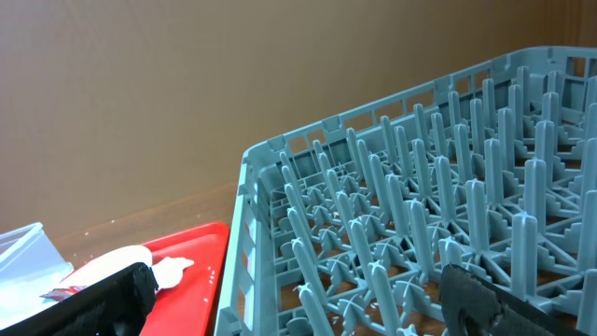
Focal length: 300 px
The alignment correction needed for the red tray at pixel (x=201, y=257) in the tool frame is 138 mm to the left and 230 mm down.
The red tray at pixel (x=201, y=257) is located 382 mm from the end effector's fingertips.
